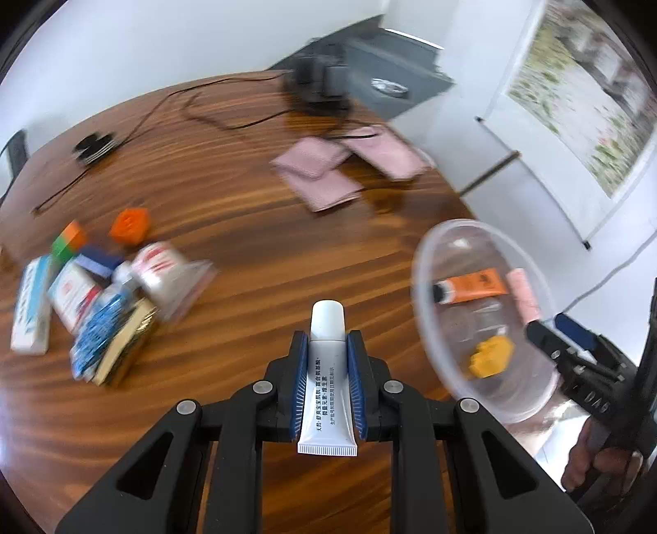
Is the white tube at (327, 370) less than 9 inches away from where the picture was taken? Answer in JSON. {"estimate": true}
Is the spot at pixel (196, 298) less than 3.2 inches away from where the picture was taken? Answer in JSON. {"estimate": false}
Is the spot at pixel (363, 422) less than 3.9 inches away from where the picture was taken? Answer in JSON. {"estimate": true}
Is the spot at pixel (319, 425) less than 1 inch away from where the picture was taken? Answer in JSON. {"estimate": false}
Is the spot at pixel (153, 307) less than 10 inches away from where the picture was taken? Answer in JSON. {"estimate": true}
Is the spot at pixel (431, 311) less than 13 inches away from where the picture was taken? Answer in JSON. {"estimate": true}
